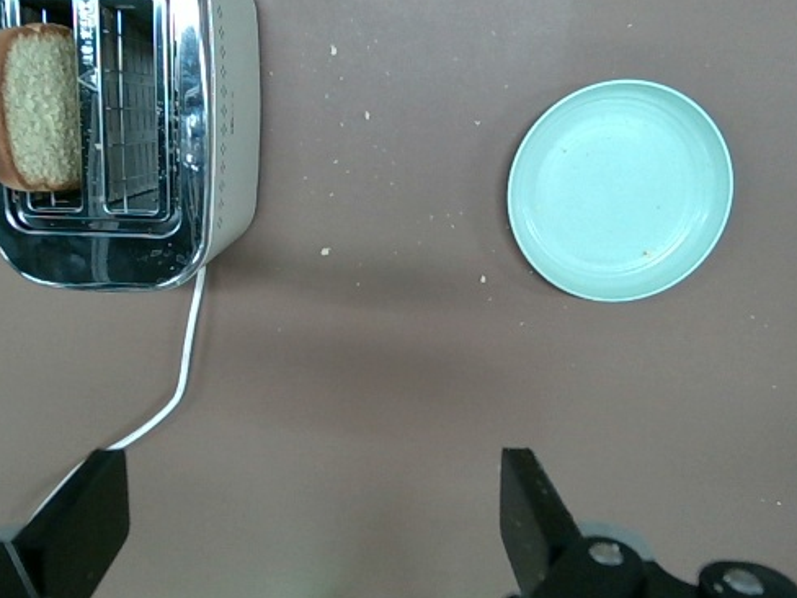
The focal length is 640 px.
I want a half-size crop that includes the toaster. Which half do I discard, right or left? Right
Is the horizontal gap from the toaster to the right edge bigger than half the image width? Yes
